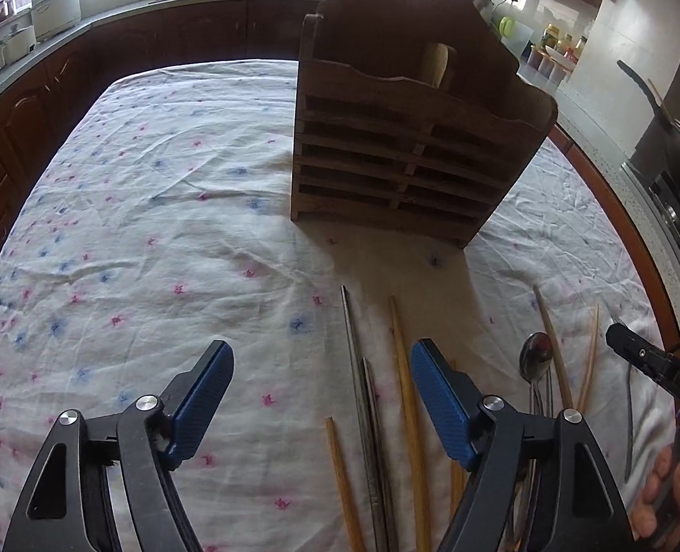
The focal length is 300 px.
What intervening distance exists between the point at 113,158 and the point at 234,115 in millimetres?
137

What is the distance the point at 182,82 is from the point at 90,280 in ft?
1.053

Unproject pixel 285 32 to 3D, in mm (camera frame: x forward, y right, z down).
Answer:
(912, -201, -992)

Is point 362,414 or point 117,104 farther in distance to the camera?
point 117,104

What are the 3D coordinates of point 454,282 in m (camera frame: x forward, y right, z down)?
(0.211, 0.085, 0.005)

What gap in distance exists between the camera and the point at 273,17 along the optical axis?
84.4 cm

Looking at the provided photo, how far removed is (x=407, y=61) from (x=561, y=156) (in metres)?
0.451

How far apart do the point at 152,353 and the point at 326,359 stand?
0.102 meters

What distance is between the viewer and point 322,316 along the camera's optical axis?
0.585 feet

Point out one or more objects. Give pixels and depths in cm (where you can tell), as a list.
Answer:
- spoon (536,360): 17.6 cm
- stove (679,218)
- slatted wooden utensil holder (412,141): 15.5 cm
- cloth-covered table (139,219): 18.8 cm

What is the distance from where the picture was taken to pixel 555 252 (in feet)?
0.849

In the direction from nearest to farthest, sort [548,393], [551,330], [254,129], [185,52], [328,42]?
[328,42] < [548,393] < [551,330] < [254,129] < [185,52]

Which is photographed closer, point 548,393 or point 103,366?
point 103,366

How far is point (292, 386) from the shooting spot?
154 millimetres

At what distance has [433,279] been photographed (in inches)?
8.20

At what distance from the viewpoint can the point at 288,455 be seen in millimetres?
134

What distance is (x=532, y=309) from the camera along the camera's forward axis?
21.4 cm

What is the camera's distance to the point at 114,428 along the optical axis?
0.186 feet
